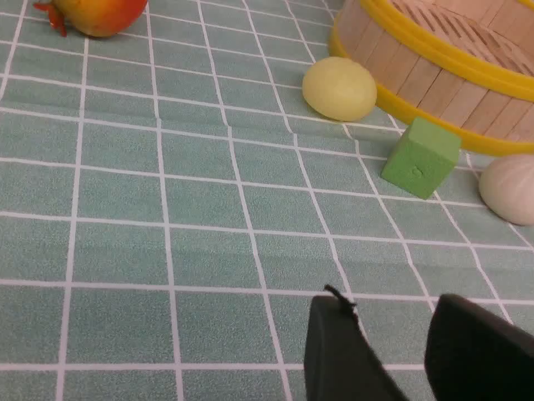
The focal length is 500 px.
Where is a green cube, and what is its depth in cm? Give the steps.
Pixel: (421, 156)
Opposite edges: (406, 191), (440, 127)
Size in pixels = sqrt((440 - 406)^2 + (191 - 127)^2) = 72 px
Actual size ≈ 4.7 cm
Distance from the camera = focal length * actual size / size in pixels = 500 * 4.7 / 72 = 32.6 cm
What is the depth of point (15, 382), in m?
0.186
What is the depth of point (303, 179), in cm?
31.6
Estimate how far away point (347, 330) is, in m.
0.098
